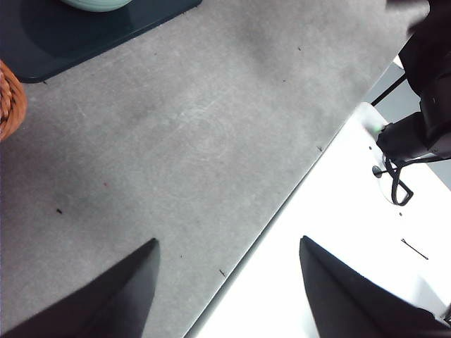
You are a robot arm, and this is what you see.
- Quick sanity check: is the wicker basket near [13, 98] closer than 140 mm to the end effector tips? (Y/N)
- N
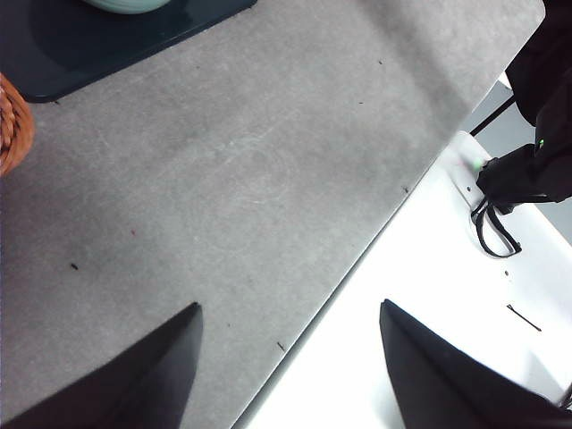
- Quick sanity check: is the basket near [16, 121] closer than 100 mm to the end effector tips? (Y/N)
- N
